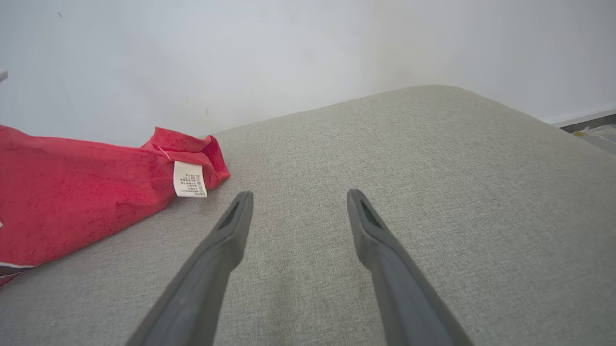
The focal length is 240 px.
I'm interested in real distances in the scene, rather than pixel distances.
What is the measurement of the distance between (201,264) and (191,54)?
0.533 meters

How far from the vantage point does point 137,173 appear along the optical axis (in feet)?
0.709

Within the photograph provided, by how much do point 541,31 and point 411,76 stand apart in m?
0.351

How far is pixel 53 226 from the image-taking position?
196mm

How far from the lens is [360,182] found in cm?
22.3

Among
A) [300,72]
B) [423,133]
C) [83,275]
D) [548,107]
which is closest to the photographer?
[83,275]

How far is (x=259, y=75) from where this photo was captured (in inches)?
20.58

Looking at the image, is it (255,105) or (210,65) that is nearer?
(210,65)

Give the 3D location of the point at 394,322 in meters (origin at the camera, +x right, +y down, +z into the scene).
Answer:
(0.023, 0.040, 0.062)

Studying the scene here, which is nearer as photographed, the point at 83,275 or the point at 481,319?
the point at 481,319

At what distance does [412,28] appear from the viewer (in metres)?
0.513

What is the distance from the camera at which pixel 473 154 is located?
234 millimetres

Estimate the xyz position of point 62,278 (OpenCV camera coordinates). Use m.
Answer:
(-0.210, 0.091, 0.192)

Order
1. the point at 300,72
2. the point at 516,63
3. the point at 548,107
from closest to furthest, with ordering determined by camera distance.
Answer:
1. the point at 300,72
2. the point at 516,63
3. the point at 548,107

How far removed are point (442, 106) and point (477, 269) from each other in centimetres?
26.3

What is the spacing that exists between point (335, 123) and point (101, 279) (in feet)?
0.996

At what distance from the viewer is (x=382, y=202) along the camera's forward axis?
7.92 inches

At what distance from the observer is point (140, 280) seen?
17.9cm

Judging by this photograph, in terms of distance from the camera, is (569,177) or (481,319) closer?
(481,319)

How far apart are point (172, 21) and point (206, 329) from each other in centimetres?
56.0

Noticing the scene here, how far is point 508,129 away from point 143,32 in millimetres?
624

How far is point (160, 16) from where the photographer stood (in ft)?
1.437

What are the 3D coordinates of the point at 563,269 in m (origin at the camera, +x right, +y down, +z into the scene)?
(0.157, 0.060, 0.135)
